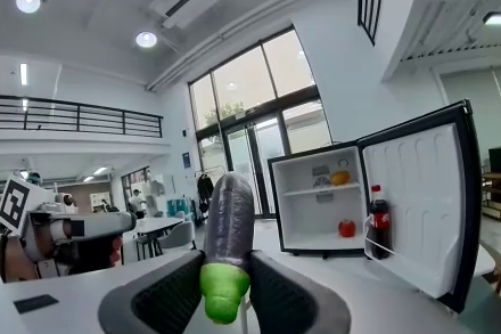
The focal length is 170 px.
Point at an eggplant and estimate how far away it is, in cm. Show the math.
Position in the image: (230, 212)
Edges: (204, 246), (251, 250)
Span in pixels = sqrt((251 - 204)**2 + (250 - 246)**2) = 47 px
Physical span ~ 2.9 cm
Depth = focal length * physical span / span in pixels = 170 * 2.9 / 47 = 10.5 cm
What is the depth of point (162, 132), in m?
5.28
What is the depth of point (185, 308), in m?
0.08
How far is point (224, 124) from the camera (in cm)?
443.0
